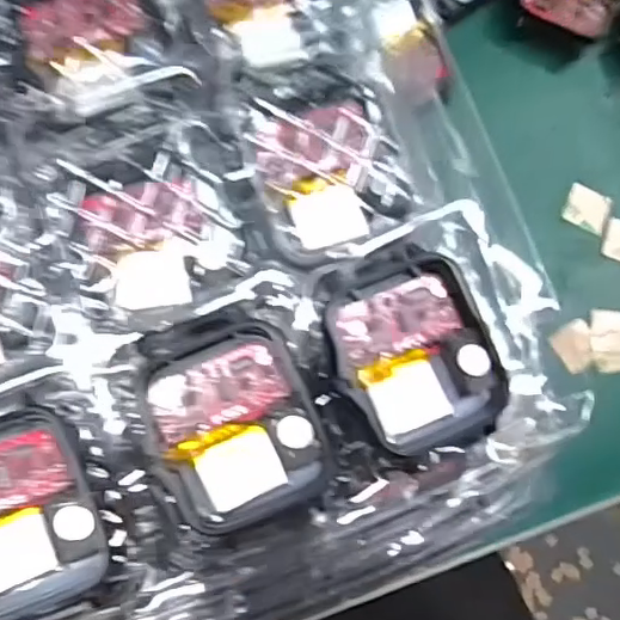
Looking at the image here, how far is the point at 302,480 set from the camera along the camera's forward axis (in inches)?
6.13

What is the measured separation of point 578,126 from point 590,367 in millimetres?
90

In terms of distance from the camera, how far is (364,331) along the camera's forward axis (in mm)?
163

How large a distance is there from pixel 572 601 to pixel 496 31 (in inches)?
37.34

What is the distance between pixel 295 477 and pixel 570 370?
0.140m

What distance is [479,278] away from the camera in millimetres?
169

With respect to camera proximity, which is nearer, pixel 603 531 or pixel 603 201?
pixel 603 201

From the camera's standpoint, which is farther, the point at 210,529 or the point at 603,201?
the point at 603,201

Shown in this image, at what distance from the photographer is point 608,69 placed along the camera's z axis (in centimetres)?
28.2

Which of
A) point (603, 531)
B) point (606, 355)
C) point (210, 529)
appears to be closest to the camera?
point (210, 529)

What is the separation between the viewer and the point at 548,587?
38.93 inches

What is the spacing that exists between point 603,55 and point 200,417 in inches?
8.55

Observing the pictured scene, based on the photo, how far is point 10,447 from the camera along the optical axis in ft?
0.481

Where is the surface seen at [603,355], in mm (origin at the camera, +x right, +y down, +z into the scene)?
(103, 18, 255)

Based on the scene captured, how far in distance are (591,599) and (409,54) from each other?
97.9 cm

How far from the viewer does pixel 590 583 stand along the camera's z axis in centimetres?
100.7

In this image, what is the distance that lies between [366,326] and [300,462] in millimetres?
35

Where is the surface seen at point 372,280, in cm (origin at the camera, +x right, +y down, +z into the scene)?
(1.4, -0.6, 16.7)

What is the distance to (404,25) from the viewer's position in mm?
267

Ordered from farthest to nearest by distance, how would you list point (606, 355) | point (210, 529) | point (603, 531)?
point (603, 531), point (606, 355), point (210, 529)

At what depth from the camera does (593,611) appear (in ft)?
3.276

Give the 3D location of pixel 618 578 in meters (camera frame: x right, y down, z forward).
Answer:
(0.454, 0.405, 1.016)
